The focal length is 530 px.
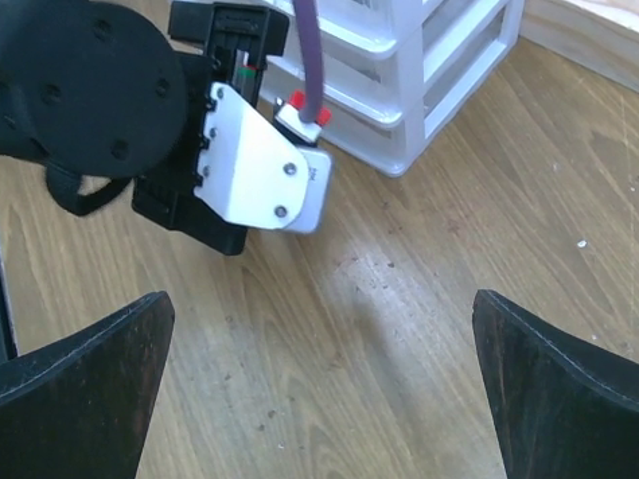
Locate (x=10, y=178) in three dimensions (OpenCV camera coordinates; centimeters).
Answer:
(-27.5, -5.5, 47.6)

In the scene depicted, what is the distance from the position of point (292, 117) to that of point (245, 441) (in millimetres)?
225

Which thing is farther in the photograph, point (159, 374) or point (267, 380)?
point (267, 380)

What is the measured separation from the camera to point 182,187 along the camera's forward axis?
288mm

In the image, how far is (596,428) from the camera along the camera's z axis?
76 mm

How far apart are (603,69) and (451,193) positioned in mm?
157

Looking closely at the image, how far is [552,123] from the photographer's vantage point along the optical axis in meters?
0.396

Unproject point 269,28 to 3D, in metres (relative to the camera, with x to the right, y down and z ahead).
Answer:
(-0.025, -0.107, 0.269)

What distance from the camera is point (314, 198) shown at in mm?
246

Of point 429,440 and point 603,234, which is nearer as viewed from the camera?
point 429,440

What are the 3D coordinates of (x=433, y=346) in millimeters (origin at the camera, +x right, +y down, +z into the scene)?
(76, 71, 350)

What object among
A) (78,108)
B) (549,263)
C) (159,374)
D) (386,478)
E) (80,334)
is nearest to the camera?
(80,334)

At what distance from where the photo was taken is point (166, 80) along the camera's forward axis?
18.9cm

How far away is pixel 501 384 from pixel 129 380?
0.281ft

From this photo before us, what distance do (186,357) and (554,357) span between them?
12.78 inches

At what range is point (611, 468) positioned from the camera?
0.072 m

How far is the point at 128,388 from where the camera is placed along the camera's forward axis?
0.121 m

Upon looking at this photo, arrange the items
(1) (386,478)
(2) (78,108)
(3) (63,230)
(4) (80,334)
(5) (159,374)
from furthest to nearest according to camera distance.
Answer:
(3) (63,230) > (1) (386,478) > (2) (78,108) > (5) (159,374) > (4) (80,334)

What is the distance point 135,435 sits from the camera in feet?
0.410

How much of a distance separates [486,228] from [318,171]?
17.9cm

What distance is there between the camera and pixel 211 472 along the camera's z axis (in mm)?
347

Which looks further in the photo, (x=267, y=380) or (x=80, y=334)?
(x=267, y=380)

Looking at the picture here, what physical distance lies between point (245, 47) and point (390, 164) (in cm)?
15.7
